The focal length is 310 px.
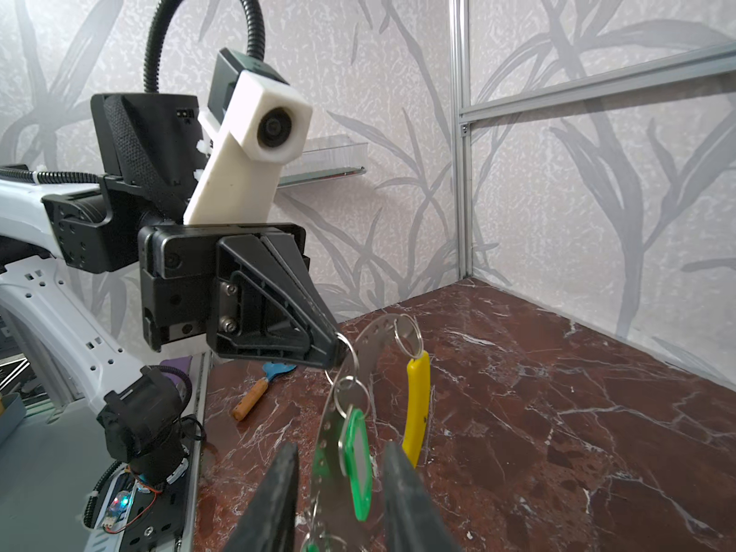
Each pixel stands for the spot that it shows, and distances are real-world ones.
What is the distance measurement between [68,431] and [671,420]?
948mm

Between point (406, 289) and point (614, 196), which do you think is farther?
point (406, 289)

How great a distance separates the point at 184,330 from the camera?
0.569ft

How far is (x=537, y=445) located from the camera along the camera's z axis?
0.419m

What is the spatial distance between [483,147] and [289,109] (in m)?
0.752

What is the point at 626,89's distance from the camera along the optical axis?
19.44 inches

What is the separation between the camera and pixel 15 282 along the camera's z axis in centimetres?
31.9

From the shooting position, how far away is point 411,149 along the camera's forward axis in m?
0.799

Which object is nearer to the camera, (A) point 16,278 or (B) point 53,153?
(A) point 16,278

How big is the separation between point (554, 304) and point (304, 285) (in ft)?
2.367

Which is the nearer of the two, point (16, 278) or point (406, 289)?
point (16, 278)

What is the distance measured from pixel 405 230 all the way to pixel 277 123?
724 mm

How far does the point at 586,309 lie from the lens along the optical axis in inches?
26.28

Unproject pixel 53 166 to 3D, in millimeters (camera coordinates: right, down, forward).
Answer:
(-577, -189, 513)

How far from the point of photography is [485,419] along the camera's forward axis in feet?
1.521

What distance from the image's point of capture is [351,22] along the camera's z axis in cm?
66.5

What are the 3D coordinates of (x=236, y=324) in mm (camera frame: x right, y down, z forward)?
(-75, 26, 169)

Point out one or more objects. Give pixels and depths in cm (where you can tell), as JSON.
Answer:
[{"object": "marble table", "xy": [574, 429], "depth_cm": 43.4}, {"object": "green key", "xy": [357, 469]}, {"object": "keyring", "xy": [348, 365]}]
